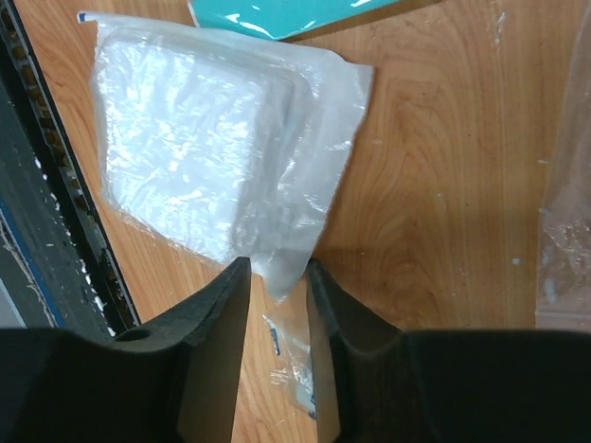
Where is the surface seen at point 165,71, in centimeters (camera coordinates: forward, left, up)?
(12.0, 4.3, 4.9)

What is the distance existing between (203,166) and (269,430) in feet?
0.544

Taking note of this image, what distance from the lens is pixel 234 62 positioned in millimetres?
113

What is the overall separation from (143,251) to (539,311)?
0.182 m

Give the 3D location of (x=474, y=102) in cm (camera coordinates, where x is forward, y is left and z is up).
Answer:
(10.3, -5.1, 3.4)

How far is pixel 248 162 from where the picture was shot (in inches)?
4.79

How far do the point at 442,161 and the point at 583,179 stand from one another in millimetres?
36

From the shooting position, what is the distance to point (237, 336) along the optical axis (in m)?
0.112

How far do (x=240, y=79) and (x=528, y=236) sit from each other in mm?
100

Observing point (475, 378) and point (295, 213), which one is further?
point (295, 213)

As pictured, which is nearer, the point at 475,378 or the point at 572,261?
the point at 475,378

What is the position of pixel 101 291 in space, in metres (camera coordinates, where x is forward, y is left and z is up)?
(0.246, 0.131, -0.047)

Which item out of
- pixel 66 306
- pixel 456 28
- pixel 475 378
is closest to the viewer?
pixel 475 378

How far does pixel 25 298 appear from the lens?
11.49 inches

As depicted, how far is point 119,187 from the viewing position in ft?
0.481

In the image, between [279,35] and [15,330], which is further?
[279,35]

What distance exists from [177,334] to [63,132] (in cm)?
18.6

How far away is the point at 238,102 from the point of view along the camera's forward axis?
4.50 inches

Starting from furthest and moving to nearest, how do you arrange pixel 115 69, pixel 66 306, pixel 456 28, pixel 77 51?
pixel 66 306, pixel 77 51, pixel 115 69, pixel 456 28

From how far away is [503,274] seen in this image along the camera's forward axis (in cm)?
11.9

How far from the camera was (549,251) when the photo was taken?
0.110m

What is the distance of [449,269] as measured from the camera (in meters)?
0.126
